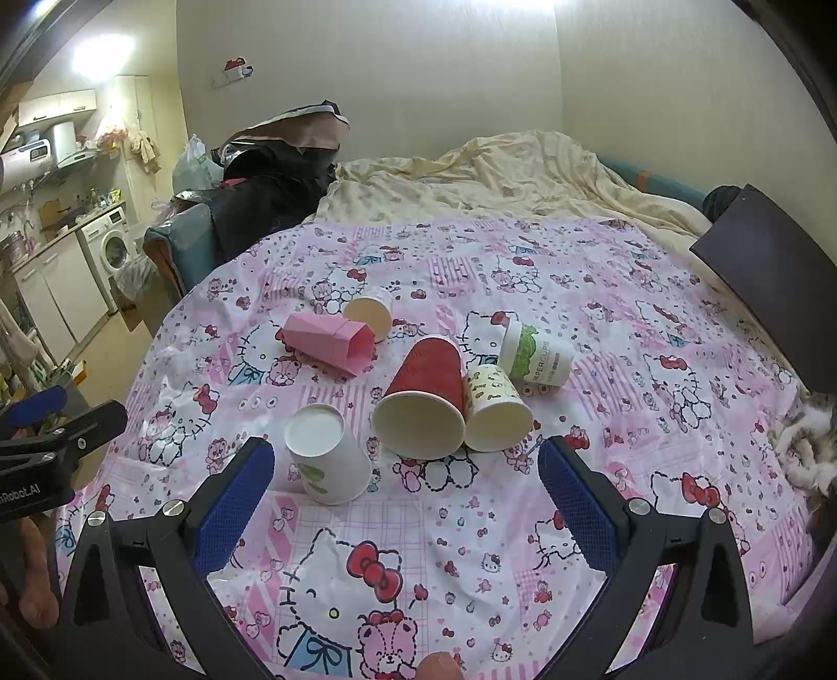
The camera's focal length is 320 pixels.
narrower than 30 millimetres, the pink carton at pixel [329, 342]? (Y/N)
Answer:
N
Give me the range from the camera to the pink carton at pixel [329, 342].
Answer:
387 millimetres
What's the depth of the pink cartoon tablecloth at pixel [654, 366] in this frame?
Answer:
340 millimetres
